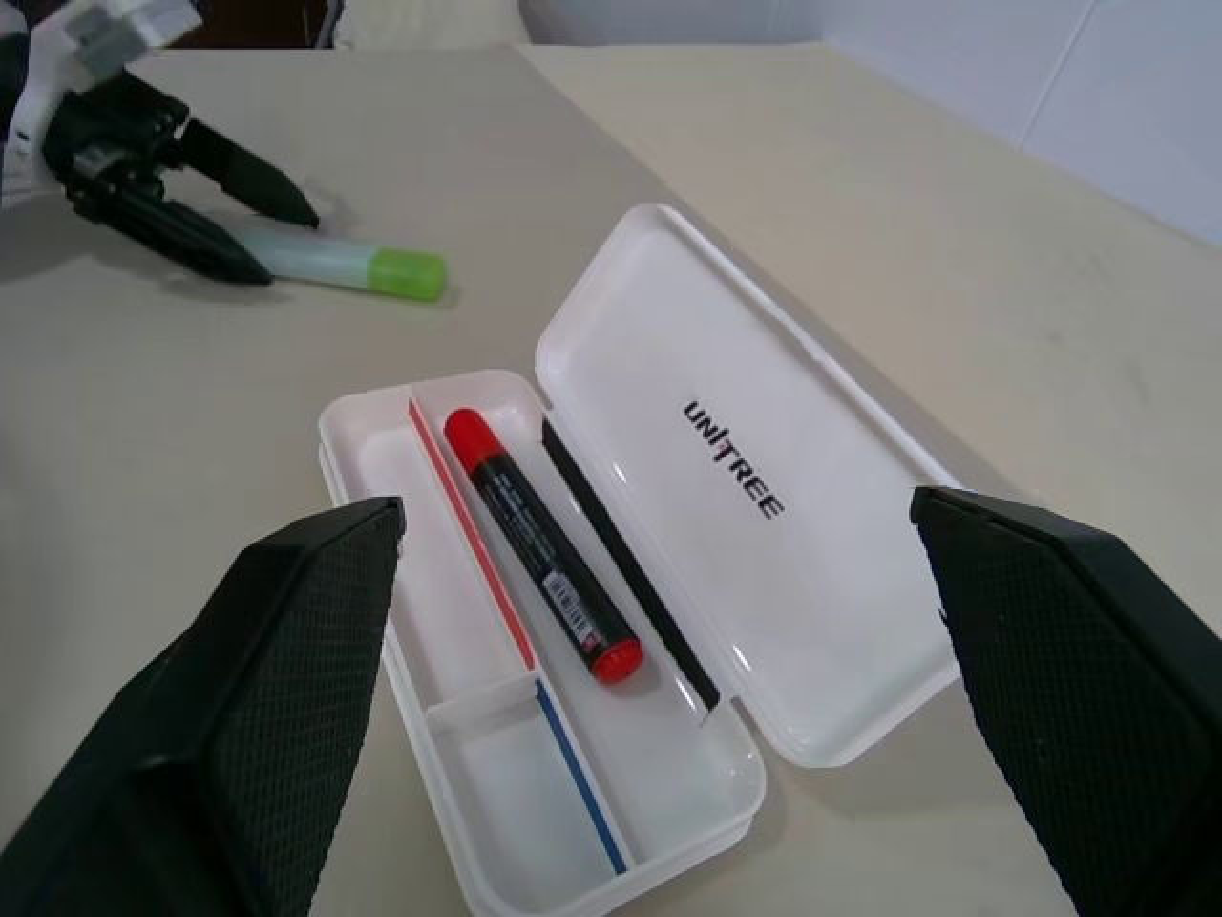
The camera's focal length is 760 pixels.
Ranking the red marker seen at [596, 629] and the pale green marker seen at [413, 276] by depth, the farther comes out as the pale green marker.
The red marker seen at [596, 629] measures 1.7 centimeters across.
